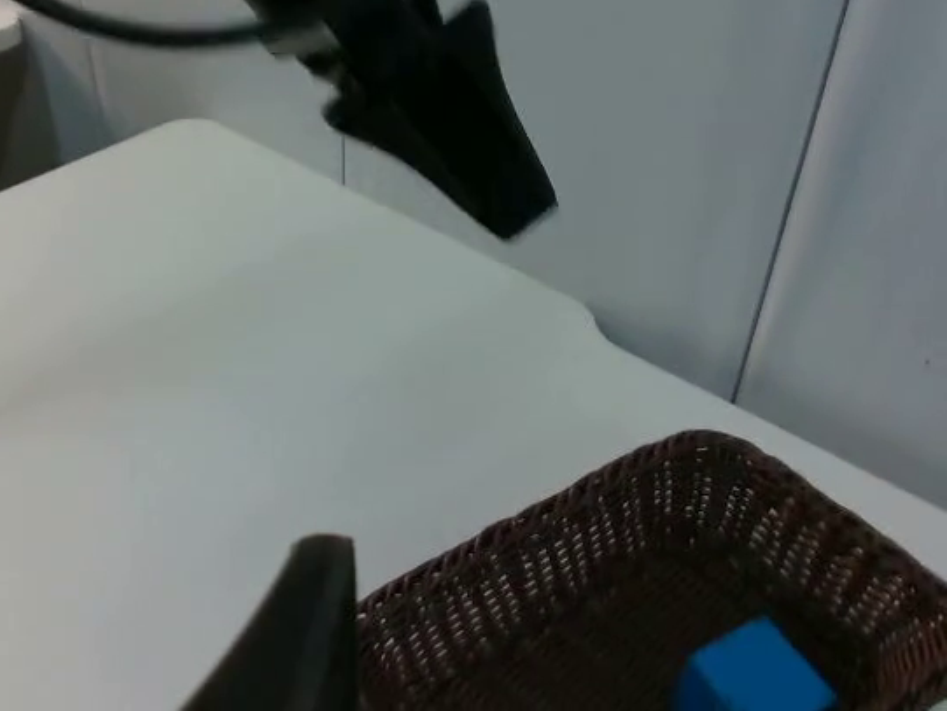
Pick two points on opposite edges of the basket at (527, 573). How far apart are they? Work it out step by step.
Physical size ≈ 26.3 cm
Opposite edges: (413, 570), (928, 570)
Apparent size = 928 - 413 = 515 px
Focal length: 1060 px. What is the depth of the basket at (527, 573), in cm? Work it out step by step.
Depth = focal length · physical size / apparent size = 1060 · 26.3 / 515 = 54.1 cm
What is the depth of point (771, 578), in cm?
61.1
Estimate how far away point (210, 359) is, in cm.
78.8
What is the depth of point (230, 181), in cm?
99.6
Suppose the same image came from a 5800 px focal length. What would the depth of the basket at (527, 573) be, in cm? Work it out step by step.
Depth = focal length · physical size / apparent size = 5800 · 26.3 / 515 = 296.2 cm
